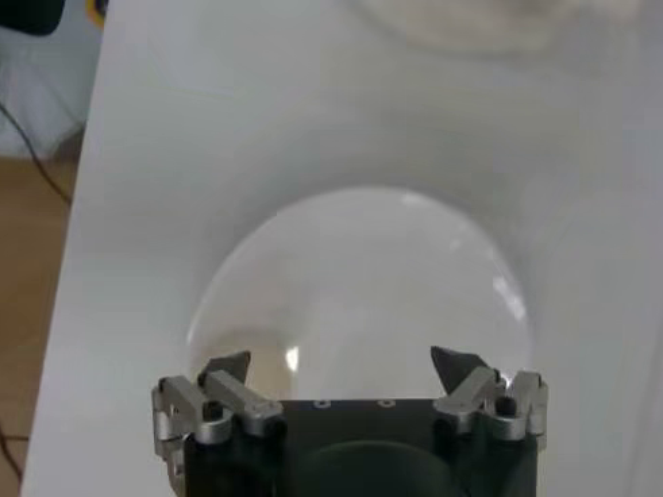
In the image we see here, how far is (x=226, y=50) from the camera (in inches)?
14.53

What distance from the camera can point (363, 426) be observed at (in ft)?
0.508

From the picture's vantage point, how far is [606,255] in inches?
17.87

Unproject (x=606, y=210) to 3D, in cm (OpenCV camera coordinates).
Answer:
(27.7, -3.9, 45.1)

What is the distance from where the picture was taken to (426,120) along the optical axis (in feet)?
1.337

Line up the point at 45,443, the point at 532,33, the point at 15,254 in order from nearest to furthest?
the point at 45,443, the point at 532,33, the point at 15,254

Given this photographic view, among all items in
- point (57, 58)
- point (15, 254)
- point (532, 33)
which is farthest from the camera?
point (15, 254)

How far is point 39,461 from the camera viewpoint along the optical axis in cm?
35.5

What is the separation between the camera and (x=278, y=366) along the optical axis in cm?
38.7

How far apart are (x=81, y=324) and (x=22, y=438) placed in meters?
0.965

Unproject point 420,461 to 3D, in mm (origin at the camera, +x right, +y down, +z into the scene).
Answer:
(28, 66, 136)

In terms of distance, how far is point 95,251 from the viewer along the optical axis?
356 mm

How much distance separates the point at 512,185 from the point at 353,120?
0.545 ft

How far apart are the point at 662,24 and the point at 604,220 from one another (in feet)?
0.669

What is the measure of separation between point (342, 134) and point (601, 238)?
28.4cm

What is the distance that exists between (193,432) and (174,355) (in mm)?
239

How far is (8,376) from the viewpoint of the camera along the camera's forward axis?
103.1 centimetres

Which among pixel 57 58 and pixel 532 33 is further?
pixel 57 58

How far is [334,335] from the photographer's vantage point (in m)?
0.398

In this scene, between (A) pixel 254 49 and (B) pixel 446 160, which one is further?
(B) pixel 446 160

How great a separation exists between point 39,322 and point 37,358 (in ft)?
0.292

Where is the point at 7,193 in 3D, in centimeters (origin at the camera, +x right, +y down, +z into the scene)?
(-75.0, -12.6, 100.8)

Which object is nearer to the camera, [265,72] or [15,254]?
[265,72]
